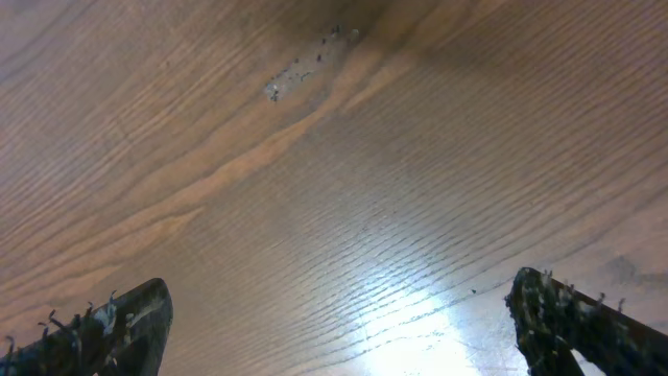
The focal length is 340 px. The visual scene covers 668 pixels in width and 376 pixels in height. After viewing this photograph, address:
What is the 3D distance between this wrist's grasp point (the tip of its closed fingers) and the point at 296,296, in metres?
0.191

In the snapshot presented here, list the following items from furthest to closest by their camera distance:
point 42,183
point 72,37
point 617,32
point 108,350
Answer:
1. point 42,183
2. point 72,37
3. point 617,32
4. point 108,350

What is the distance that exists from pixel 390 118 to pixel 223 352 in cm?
24.5

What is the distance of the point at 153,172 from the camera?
290 millimetres

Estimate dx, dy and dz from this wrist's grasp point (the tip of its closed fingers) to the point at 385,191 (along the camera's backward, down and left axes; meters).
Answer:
(-0.155, -0.031, -0.040)

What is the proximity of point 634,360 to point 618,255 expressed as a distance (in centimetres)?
21.6

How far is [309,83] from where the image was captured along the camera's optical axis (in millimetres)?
251

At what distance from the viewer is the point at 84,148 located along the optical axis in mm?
303

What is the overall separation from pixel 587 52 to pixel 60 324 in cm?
50.1

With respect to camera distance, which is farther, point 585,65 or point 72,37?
point 72,37

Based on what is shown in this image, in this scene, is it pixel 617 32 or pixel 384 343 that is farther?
pixel 384 343

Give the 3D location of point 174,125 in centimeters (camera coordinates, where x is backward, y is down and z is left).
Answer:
(-28.0, -5.0, 13.0)

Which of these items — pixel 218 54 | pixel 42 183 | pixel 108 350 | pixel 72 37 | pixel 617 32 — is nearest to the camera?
pixel 108 350

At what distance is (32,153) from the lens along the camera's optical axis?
316 mm

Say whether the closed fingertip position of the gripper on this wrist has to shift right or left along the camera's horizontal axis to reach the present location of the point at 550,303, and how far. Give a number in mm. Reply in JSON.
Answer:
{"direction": "right", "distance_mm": 51}

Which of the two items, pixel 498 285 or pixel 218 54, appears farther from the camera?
pixel 218 54

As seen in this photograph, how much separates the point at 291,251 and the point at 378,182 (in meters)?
0.089

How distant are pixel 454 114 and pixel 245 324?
0.779 feet

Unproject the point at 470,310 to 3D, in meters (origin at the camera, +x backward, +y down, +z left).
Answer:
(-0.248, 0.091, -0.102)

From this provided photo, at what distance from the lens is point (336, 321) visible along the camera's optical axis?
0.271 metres

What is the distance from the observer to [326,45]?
245 millimetres

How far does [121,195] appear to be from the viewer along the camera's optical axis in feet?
0.986

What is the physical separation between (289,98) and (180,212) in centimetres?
13.6

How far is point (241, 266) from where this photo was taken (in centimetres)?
28.3

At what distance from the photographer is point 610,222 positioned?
221mm

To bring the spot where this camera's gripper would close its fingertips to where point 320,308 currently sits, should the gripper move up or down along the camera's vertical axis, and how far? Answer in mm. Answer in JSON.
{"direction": "down", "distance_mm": 63}

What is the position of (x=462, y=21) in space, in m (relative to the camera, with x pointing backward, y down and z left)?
(-0.224, -0.110, -0.088)
